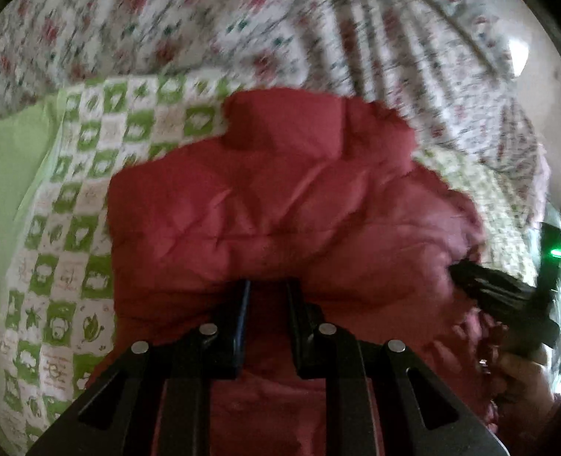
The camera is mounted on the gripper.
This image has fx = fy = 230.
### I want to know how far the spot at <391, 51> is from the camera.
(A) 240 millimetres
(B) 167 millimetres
A

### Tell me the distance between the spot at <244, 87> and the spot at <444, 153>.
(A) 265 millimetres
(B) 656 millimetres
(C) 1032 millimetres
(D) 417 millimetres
D

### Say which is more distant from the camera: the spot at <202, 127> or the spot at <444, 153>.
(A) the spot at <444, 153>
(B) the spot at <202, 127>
A

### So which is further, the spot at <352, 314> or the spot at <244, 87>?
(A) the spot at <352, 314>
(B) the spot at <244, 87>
B

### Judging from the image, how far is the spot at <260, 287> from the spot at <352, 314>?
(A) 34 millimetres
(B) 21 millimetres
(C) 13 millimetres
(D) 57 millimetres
D

